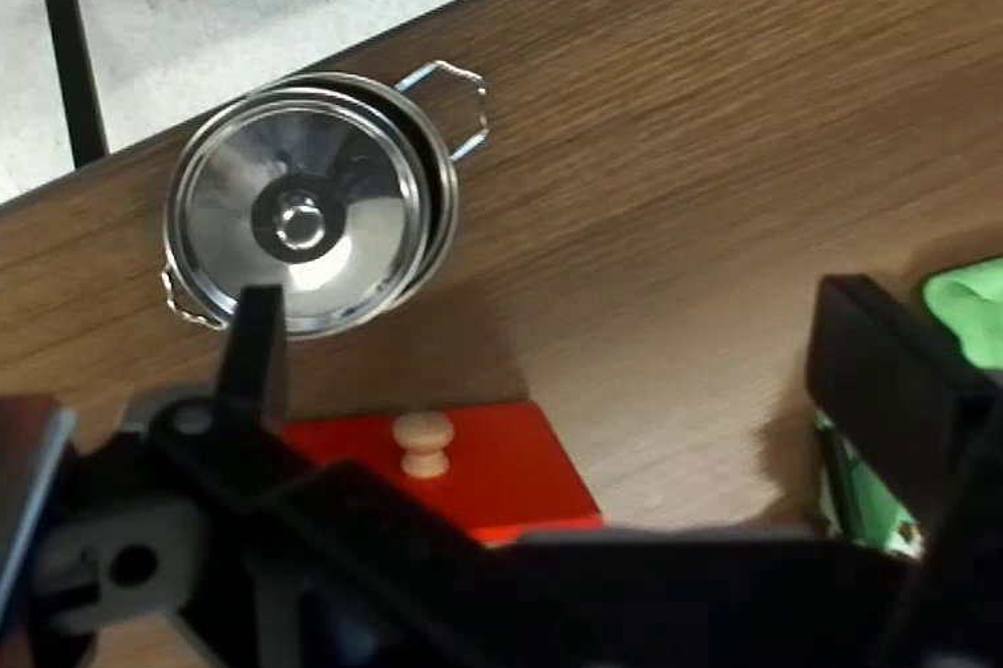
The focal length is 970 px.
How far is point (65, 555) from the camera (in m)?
0.105
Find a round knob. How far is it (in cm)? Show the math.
Pixel: (421, 432)
Edges: (423, 412), (423, 478)
Apparent span = 478 - 412 = 66 px
Real span ≈ 2.4 cm
Depth = focal length * real span / apparent span = 970 * 2.4 / 66 = 35.3 cm
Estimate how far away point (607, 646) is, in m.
0.073
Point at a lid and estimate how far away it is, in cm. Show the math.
Pixel: (298, 199)
Edges: (174, 181), (426, 238)
Apparent span = sqrt((426 - 174)^2 + (238 - 181)^2) = 258 px
Real span ≈ 9.3 cm
Depth = focal length * real span / apparent span = 970 * 9.3 / 258 = 35.0 cm
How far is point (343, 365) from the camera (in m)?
0.410
